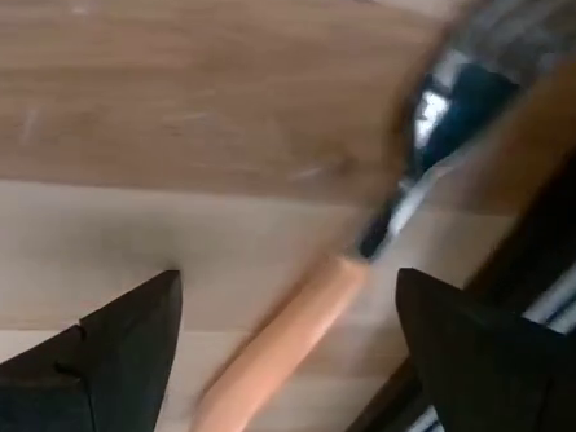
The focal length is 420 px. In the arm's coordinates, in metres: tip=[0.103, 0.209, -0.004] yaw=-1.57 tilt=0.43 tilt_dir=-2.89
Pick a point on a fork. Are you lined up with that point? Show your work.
Fork: pixel (356, 278)
Going straight down, the gripper lands at: (289, 263)
Error right in the image ≈ 0.019 m
Error up in the image ≈ -0.005 m
Image right, in the arm's axes = (cos(yaw), sin(yaw)) = (cos(-1.57), sin(-1.57)) = (0.001, -1.000)
Image up, in the arm's axes = (-sin(yaw), cos(yaw)) = (1.000, 0.001)
Move = error right * image right + error up * image up = 0.019 * (0.001, -1.000) + (-0.005) * (1.000, 0.001) = (-0.005, -0.019) m
Target = tip + move = (0.103, 0.209) + (-0.005, -0.019) = (0.098, 0.190) m
Distance to move = sqrt((-0.005)^2 + (-0.019)^2) = 0.01965 m
Lined up (within 0.02 m)? 0.01965 < 0.02, so yes
